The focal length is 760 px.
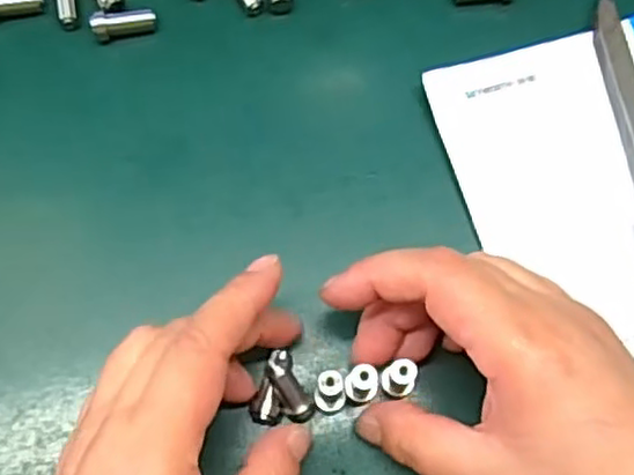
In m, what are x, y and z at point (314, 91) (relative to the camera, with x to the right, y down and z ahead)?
(-0.001, -0.060, 0.323)

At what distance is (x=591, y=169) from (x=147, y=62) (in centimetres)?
19.0

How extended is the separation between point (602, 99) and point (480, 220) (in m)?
0.074

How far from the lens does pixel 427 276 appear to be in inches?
9.40

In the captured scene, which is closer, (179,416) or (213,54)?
(179,416)

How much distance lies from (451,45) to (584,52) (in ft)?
0.183

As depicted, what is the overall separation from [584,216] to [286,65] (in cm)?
13.7

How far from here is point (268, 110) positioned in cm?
32.4

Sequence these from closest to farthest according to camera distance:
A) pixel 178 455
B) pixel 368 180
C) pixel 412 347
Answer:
1. pixel 178 455
2. pixel 412 347
3. pixel 368 180

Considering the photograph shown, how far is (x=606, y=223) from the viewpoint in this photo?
307mm

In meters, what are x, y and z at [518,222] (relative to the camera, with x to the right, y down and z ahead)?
(0.080, -0.006, 0.306)

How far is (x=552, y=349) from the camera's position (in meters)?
0.227

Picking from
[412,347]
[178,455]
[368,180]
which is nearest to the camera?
[178,455]

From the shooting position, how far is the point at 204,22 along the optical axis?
0.335 m

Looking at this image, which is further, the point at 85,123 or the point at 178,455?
the point at 85,123

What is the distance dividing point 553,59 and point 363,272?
0.476 ft

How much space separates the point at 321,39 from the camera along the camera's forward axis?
332mm

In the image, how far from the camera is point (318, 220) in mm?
312

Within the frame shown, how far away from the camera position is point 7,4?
0.327 m

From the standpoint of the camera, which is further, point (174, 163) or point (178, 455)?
point (174, 163)

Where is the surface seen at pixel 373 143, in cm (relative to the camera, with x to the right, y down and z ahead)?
(2.3, -3.8, 31.3)

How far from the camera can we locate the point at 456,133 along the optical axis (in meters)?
0.314

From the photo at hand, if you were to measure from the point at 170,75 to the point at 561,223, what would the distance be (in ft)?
0.568
